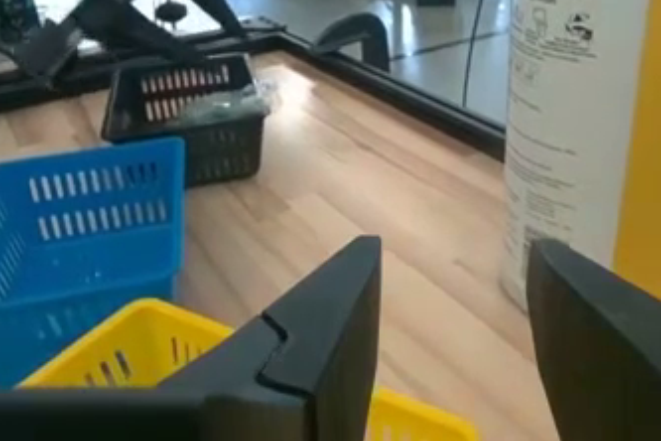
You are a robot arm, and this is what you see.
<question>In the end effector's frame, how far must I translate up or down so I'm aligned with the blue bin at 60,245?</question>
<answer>Down 13.8 cm</answer>
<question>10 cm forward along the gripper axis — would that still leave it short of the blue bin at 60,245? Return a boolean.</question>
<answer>True</answer>
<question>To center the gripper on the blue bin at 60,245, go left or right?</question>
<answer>Left</answer>
